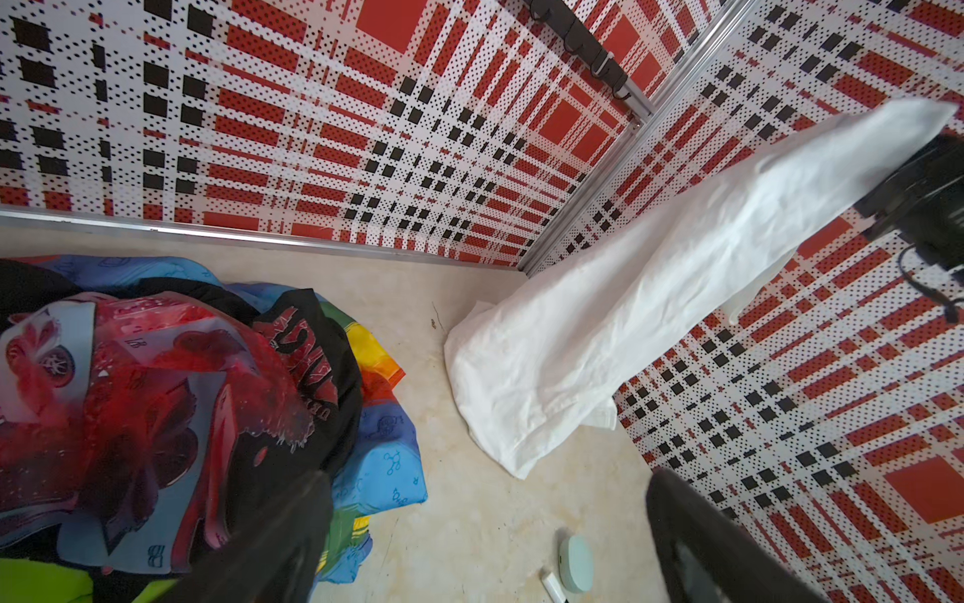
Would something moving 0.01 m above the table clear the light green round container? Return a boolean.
false

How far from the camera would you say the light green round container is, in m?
0.447 m

